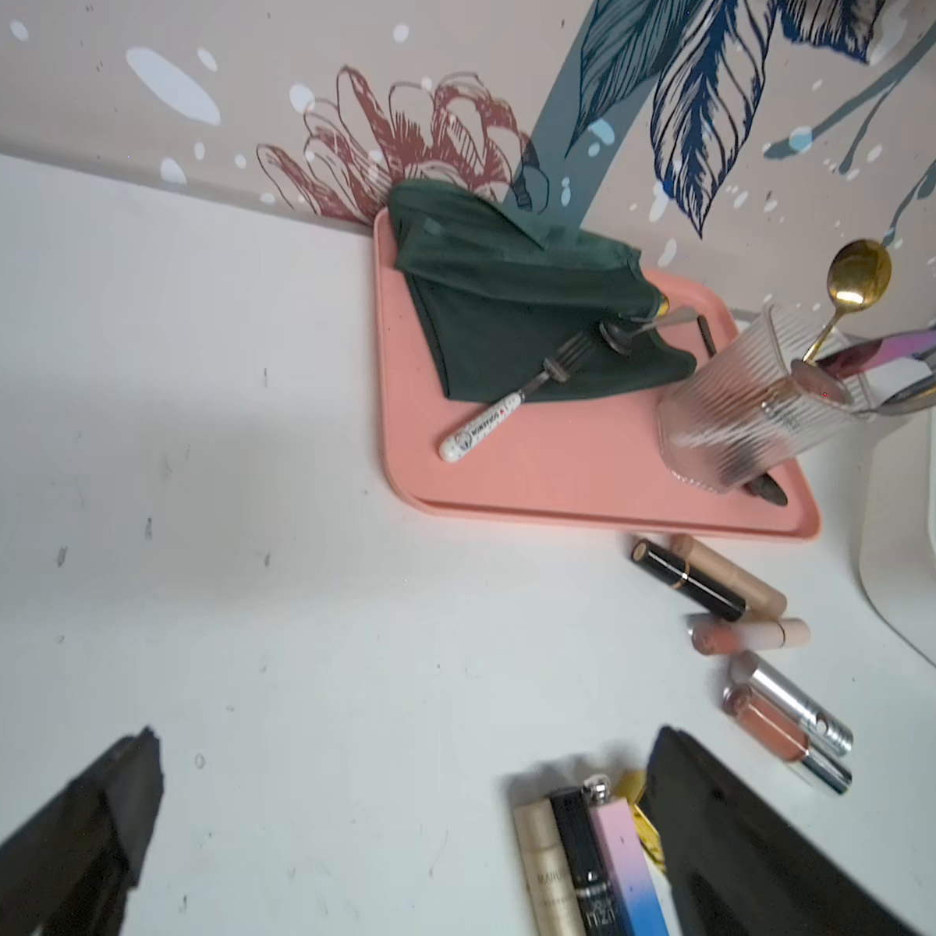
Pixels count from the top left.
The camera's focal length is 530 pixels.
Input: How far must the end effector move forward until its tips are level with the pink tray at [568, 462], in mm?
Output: 284 mm
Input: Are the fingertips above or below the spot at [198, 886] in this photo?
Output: Above
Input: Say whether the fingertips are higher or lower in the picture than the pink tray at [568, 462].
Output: Lower
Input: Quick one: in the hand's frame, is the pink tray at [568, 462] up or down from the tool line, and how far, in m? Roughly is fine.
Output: Down 0.09 m
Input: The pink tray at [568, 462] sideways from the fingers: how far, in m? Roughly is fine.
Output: Right 0.12 m
